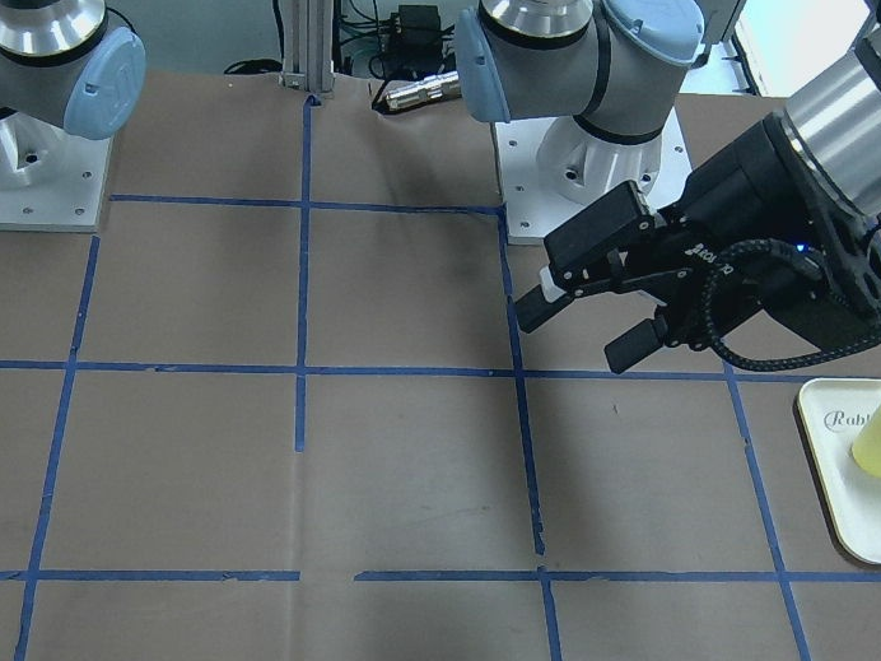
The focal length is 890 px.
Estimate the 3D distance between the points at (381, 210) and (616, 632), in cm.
57.3
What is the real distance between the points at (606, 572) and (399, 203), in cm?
51.9
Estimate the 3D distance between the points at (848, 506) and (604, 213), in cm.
59.7
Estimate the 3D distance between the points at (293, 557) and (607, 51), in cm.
61.8
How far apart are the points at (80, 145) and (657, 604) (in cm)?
86.0
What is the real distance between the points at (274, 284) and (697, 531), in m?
0.535
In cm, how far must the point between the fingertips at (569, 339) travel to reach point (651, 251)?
9.2
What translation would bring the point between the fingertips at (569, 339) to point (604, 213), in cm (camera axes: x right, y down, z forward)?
-0.2, -5.7, -9.0
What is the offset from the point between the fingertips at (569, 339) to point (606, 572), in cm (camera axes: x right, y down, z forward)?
10.4, 19.3, 29.9
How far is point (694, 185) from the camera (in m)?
0.474
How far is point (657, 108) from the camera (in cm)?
99.7
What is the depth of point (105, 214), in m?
1.068
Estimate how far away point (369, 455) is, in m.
0.921
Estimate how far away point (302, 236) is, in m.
1.061
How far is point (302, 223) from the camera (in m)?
1.077
